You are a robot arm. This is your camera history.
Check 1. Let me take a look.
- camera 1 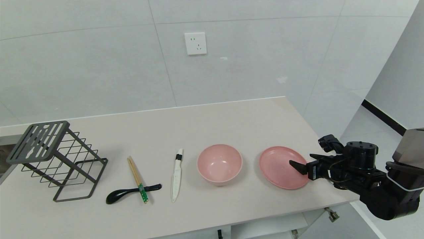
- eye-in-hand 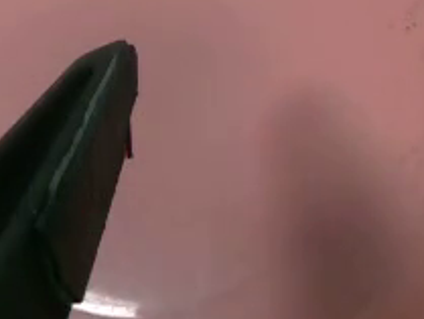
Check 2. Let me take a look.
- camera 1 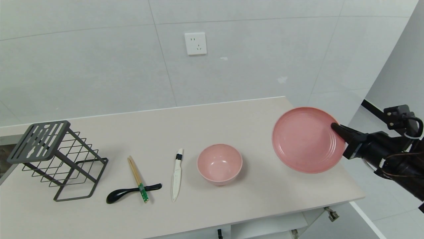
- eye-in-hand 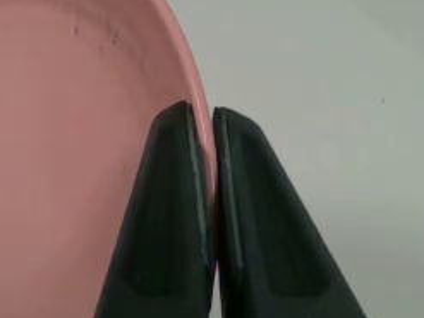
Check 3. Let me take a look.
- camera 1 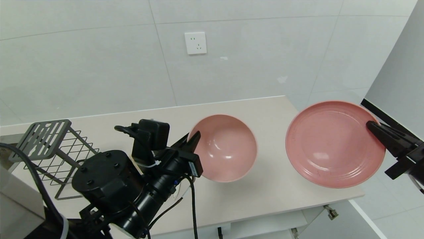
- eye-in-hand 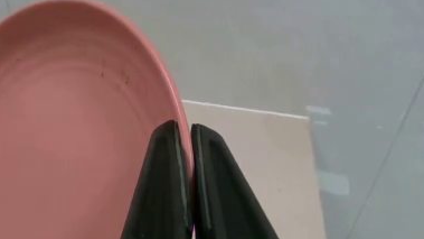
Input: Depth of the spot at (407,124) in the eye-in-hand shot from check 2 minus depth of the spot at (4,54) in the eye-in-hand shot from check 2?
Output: Estimated 0.31 m.
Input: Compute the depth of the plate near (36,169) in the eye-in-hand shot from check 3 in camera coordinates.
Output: 0.17 m from the camera.
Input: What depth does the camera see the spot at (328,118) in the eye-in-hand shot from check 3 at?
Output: Depth: 0.74 m.
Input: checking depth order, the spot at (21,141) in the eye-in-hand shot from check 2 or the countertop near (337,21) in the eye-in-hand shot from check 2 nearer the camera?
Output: Should be the spot at (21,141) in the eye-in-hand shot from check 2.
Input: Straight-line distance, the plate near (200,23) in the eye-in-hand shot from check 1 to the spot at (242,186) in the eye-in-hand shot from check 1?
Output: I get 0.05 m.
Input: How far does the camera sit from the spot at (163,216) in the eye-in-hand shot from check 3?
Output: That's 0.09 m.
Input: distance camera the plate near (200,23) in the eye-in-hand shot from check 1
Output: It's 0.21 m away.
